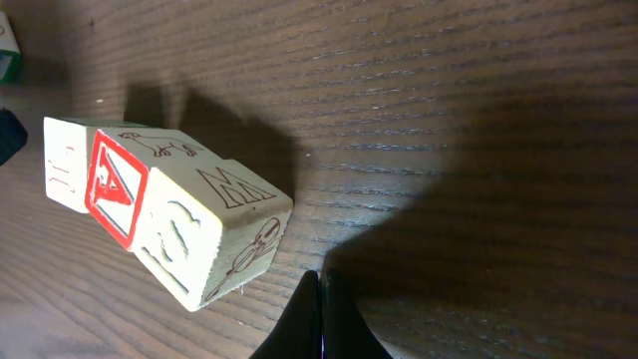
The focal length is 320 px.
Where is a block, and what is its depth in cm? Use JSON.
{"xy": [184, 205], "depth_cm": 8.3}
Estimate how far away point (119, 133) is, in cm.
10.2
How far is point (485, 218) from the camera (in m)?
0.07
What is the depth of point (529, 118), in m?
0.07
